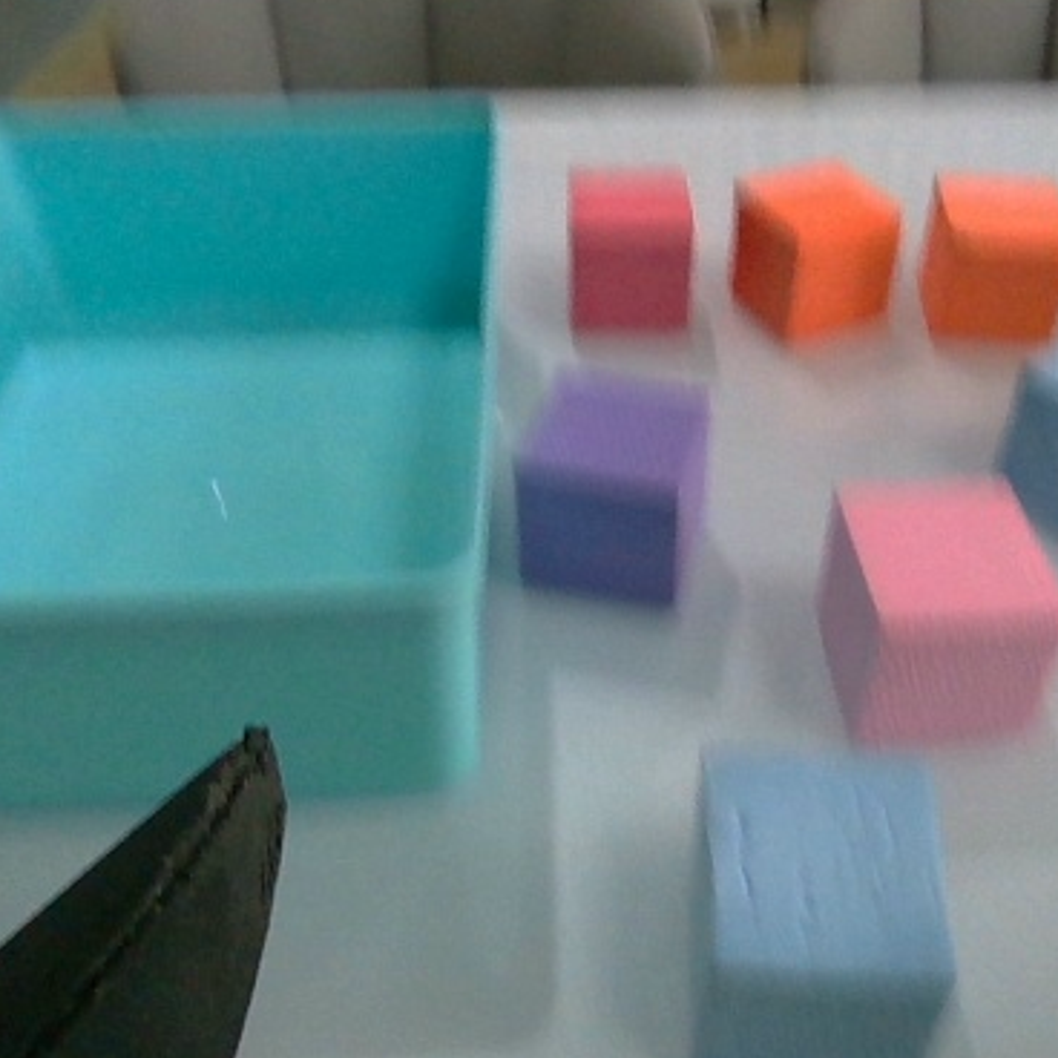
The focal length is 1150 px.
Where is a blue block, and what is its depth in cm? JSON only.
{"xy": [826, 964], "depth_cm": 25.7}
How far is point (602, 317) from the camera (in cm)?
56.3
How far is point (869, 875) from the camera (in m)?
0.27
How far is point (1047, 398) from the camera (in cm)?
44.1
